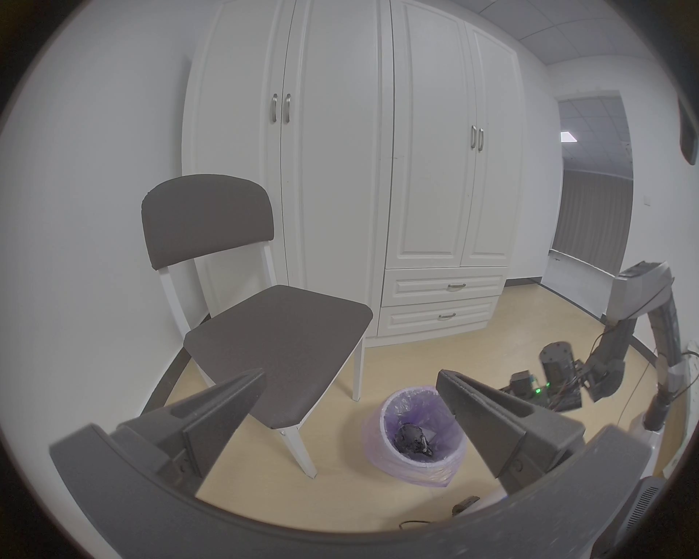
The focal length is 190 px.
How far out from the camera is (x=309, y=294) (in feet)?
1.90

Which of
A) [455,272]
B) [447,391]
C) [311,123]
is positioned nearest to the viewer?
[447,391]

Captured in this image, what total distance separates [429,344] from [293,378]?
903 mm

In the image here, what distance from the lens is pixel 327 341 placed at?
15.20 inches

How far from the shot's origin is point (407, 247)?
2.525 feet

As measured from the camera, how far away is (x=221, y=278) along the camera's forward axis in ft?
2.25

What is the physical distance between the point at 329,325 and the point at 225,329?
0.26 metres

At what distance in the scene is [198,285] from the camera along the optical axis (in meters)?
0.90

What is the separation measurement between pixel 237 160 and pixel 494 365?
147.8 cm

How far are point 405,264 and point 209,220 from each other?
71.8cm

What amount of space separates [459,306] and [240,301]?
43.26 inches

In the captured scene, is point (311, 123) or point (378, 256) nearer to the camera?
point (311, 123)

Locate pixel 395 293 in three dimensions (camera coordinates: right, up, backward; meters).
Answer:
(0.211, -0.061, -0.844)

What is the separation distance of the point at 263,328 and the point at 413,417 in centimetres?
48.6

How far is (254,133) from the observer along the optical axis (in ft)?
1.66

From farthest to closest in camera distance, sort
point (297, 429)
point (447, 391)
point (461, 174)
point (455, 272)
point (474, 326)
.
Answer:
point (474, 326), point (455, 272), point (461, 174), point (297, 429), point (447, 391)

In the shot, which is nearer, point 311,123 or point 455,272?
point 311,123

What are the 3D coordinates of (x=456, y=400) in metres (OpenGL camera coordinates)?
(0.048, -0.054, -0.068)

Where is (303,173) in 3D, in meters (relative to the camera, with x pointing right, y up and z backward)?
(-0.157, 0.371, -0.596)

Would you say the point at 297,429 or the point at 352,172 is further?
the point at 352,172

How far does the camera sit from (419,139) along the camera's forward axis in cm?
59.6

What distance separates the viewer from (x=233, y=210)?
17.96 inches

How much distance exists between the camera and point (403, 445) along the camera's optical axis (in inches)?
14.11
